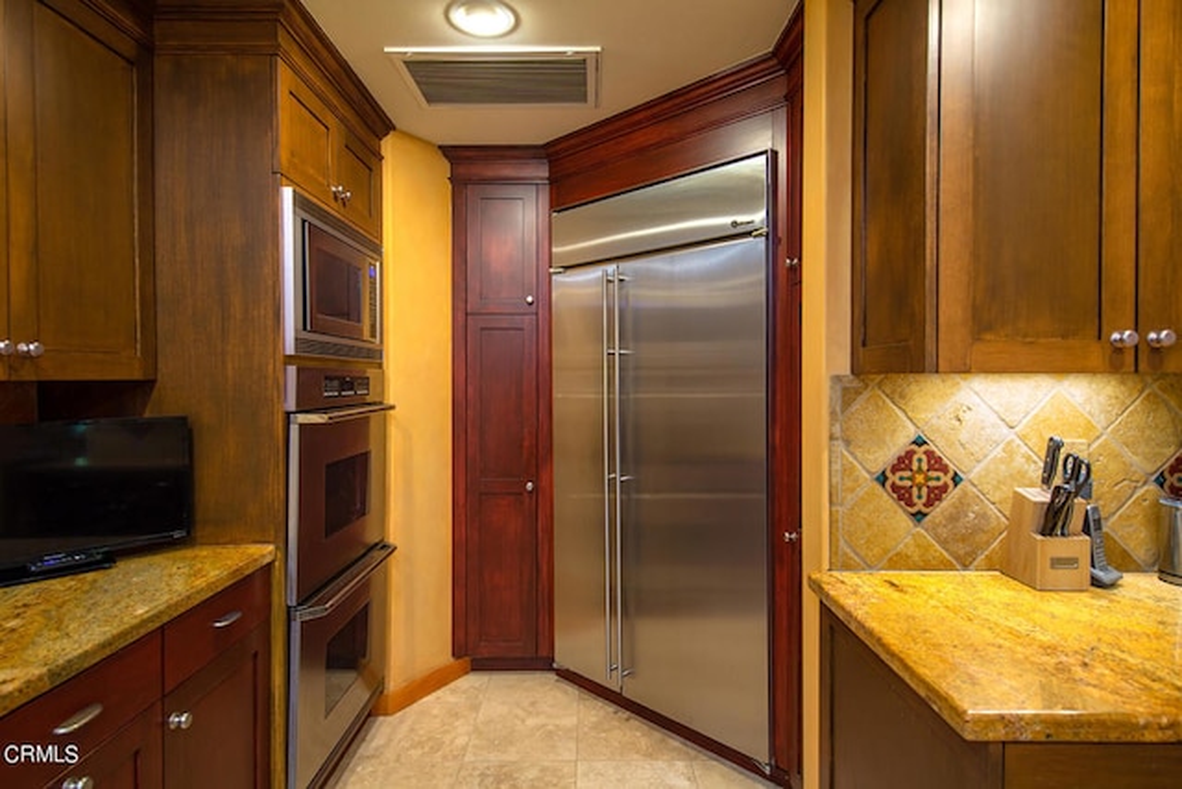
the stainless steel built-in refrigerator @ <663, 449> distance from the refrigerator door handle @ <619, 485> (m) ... 0.25
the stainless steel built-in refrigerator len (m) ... 1.94
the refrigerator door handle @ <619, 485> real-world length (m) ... 1.60
